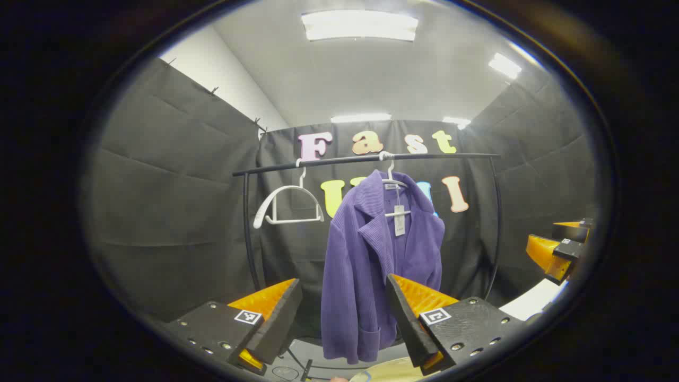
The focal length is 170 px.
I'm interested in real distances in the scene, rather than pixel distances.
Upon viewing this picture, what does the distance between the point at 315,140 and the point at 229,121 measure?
754 millimetres

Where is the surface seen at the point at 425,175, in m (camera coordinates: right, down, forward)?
(0.581, -0.128, 1.036)

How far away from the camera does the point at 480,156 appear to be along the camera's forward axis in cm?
40.3

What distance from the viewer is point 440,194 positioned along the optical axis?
0.98 metres

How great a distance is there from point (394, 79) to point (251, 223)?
8.132ft

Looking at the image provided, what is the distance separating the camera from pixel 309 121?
2.85 m

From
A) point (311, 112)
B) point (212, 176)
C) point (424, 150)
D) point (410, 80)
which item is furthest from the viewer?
point (311, 112)

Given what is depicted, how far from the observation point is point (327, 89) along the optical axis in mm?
2034

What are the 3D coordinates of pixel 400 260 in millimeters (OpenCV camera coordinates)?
(189, 235, 458)

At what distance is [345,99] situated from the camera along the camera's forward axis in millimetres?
2268

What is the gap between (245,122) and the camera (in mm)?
1237

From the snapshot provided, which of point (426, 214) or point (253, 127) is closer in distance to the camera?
point (426, 214)

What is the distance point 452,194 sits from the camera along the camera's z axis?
3.138 feet

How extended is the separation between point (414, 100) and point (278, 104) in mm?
2154

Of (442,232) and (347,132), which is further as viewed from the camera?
(347,132)

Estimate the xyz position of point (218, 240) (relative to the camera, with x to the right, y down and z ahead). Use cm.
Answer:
(-74.0, 33.5, 81.4)

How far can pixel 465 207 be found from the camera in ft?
2.98

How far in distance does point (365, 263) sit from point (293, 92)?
2662mm

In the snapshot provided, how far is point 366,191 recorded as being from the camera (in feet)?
1.22

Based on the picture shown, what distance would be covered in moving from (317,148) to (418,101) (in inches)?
78.41

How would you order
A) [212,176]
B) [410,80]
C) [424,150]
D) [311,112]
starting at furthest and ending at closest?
1. [311,112]
2. [410,80]
3. [424,150]
4. [212,176]

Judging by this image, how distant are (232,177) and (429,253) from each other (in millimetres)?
1240

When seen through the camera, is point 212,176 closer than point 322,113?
Yes
